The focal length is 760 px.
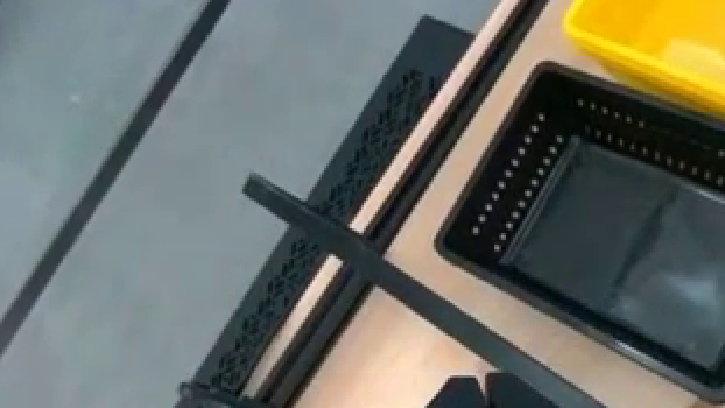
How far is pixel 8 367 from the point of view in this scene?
6.640 feet

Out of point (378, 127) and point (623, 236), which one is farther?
point (378, 127)

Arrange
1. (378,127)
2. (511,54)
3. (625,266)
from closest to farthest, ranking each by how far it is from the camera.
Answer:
(625,266) → (511,54) → (378,127)

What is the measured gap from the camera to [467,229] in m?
0.39

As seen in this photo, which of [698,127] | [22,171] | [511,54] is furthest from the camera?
[22,171]

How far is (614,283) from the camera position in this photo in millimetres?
396

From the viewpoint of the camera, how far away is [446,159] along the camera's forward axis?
1.663 ft

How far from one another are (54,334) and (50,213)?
358mm

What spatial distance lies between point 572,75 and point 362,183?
524 millimetres

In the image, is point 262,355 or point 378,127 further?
point 378,127

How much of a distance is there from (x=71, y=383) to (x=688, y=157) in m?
1.82

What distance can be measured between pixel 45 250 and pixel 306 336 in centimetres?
178.4

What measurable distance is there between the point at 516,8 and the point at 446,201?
146mm

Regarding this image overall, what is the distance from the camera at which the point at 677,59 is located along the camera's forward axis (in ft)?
1.33

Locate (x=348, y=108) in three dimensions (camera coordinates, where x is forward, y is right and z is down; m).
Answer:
(1.739, -0.028, -0.212)

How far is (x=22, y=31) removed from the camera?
8.216ft

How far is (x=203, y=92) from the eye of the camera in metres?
2.00

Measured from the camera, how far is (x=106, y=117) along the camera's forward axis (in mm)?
2163

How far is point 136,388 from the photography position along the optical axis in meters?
1.77

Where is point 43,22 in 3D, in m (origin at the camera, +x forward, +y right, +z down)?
(2.465, -0.987, -0.558)

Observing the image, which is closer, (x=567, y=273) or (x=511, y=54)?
(x=567, y=273)

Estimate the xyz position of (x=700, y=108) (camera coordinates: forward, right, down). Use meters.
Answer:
(0.356, 0.162, -0.045)

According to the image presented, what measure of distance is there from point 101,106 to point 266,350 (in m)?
1.80
